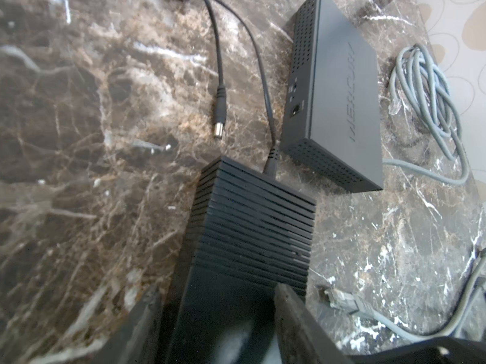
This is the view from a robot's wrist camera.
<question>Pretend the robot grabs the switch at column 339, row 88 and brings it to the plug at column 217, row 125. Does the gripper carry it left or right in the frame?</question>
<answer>left</answer>
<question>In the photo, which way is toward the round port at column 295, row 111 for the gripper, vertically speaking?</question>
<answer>up</answer>
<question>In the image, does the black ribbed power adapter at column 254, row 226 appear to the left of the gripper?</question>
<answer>no</answer>
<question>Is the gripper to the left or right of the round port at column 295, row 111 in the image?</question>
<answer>left</answer>
